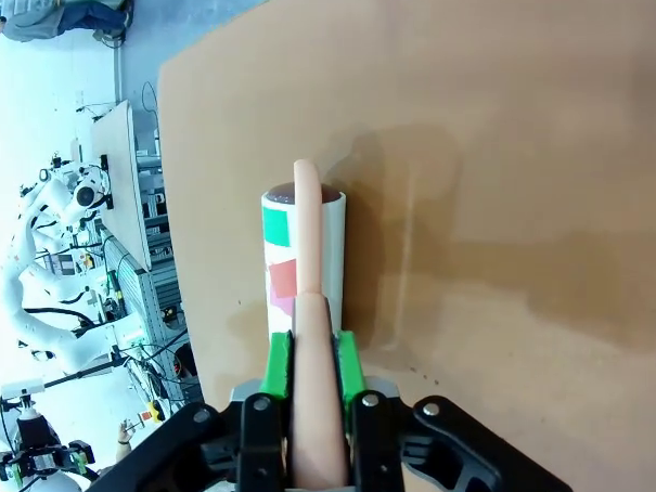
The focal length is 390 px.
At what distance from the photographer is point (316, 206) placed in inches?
6.85

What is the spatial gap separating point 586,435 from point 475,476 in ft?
0.259

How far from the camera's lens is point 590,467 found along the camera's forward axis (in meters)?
0.123

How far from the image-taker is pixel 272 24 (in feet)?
0.733

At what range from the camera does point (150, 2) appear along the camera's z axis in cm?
300.3

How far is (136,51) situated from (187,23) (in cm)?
157.2

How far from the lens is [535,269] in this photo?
0.136m

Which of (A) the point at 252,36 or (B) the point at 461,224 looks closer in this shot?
(B) the point at 461,224

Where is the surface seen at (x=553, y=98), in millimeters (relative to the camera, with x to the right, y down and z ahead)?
(78, -52, 113)

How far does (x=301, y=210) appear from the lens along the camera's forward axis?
17.5 cm

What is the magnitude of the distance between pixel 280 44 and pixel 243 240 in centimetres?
16.0

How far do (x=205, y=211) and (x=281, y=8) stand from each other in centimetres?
21.7

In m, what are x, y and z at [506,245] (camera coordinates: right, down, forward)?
(0.070, 0.000, 0.143)

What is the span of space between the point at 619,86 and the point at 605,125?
0.015m

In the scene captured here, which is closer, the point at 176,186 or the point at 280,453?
the point at 280,453

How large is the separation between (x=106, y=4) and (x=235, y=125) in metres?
4.505

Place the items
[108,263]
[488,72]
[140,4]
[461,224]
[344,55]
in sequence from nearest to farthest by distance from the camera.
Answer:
1. [488,72]
2. [461,224]
3. [344,55]
4. [108,263]
5. [140,4]

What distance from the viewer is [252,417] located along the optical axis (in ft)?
0.345

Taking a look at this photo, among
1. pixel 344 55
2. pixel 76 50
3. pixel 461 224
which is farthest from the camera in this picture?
pixel 76 50

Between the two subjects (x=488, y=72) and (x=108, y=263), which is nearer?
(x=488, y=72)

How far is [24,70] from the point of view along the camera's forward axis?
313.9cm

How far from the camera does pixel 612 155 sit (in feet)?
0.335

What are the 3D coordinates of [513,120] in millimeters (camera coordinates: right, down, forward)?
(68, -46, 128)
